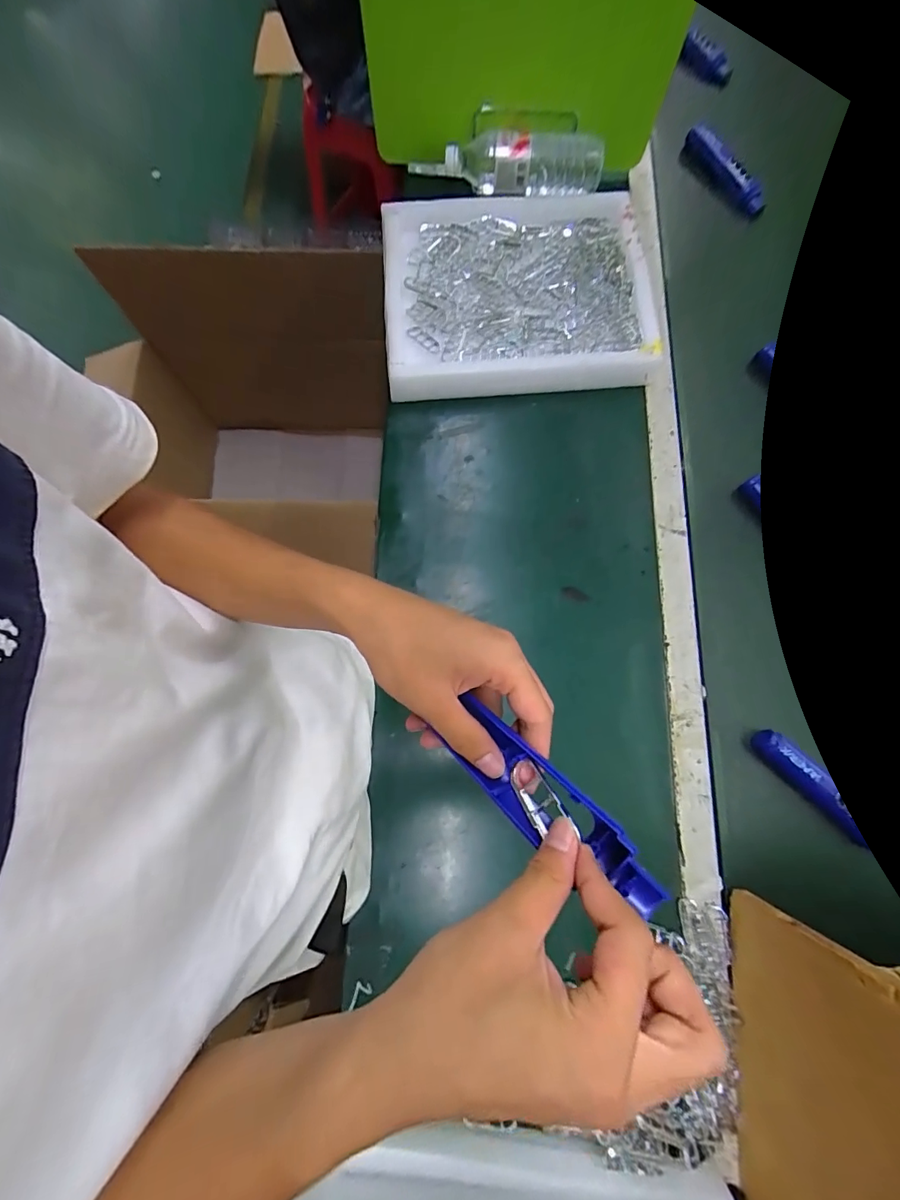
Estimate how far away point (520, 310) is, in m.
0.603
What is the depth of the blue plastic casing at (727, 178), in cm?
71.0
